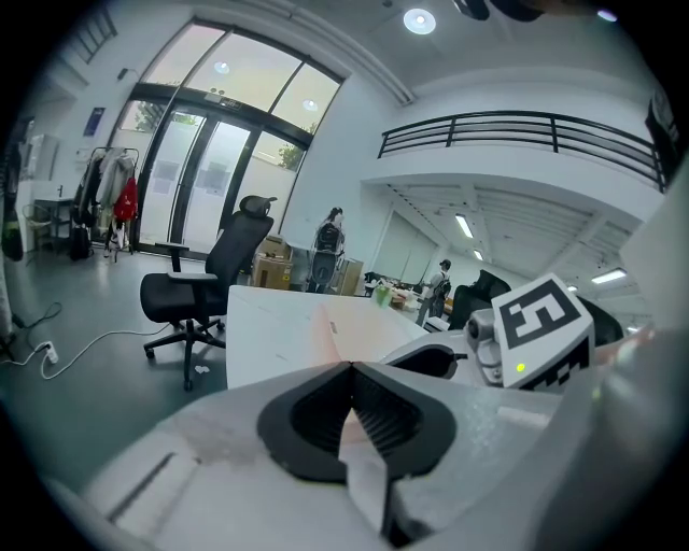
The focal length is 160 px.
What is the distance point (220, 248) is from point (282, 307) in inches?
36.01

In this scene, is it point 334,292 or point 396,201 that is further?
point 396,201

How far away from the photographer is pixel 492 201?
2.055 m

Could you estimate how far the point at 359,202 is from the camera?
3.223 meters

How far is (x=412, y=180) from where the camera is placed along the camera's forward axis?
7.733 ft

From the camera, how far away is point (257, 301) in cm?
42.2

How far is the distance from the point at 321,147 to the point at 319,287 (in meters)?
2.538

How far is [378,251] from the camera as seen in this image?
4042mm

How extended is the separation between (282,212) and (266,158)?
1015mm

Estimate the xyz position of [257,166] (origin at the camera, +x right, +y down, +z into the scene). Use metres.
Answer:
(-1.571, -1.957, 2.224)

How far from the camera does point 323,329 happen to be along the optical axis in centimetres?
41.2

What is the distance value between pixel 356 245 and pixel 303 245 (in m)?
1.395

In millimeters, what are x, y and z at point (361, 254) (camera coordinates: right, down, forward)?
(272, -602, 3759)

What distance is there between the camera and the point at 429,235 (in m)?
4.897

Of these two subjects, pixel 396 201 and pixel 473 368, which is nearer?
pixel 473 368

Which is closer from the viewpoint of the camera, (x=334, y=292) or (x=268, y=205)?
(x=268, y=205)

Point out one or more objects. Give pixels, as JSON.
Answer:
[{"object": "black-railed balcony", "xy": [528, 135]}, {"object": "coat rack", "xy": [107, 205]}, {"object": "round ceiling lamp", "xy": [419, 19]}]

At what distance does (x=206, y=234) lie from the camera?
7.030 ft
